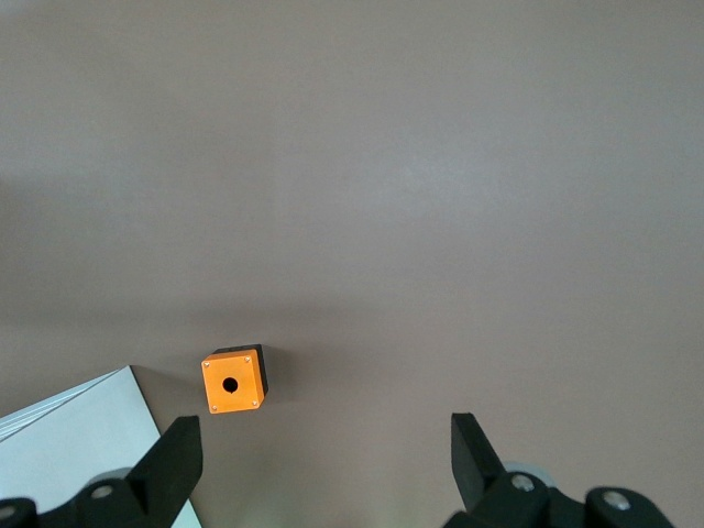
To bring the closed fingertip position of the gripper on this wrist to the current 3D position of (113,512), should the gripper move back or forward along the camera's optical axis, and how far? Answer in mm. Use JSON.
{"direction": "back", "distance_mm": 67}

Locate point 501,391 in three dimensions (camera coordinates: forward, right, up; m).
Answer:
(0.648, 0.224, -0.192)

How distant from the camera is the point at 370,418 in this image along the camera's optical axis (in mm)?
657

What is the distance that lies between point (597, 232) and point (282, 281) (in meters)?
0.473

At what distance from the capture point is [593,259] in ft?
2.056

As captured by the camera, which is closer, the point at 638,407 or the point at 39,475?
the point at 39,475

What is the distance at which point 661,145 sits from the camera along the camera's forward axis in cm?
60.9

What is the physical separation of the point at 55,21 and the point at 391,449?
807 mm

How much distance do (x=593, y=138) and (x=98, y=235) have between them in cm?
74.7

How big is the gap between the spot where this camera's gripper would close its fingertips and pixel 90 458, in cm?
48.7

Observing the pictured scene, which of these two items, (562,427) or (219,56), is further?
(562,427)

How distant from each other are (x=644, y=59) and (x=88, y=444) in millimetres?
896

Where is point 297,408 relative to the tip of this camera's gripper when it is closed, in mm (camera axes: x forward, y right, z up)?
(494, -77, -162)

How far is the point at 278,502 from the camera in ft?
2.207

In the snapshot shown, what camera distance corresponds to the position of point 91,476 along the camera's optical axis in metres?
0.493

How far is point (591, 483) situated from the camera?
0.659 m

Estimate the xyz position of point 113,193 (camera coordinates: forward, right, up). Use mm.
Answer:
(633, -361, 109)

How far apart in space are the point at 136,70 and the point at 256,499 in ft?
2.231

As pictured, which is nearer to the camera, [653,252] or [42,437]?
[42,437]

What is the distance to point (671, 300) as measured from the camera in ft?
2.065

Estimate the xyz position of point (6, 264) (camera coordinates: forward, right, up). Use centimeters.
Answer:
(64.6, -53.4, 0.2)

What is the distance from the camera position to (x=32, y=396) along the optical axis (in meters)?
0.663

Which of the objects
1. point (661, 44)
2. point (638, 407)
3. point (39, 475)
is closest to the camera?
point (39, 475)

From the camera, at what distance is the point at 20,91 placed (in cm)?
62.2

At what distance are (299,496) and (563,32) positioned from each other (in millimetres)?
799

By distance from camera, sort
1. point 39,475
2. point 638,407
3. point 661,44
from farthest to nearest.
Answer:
point 638,407 → point 661,44 → point 39,475

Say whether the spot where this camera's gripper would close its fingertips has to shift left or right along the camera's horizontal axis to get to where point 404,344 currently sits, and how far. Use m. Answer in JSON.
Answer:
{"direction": "right", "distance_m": 0.086}
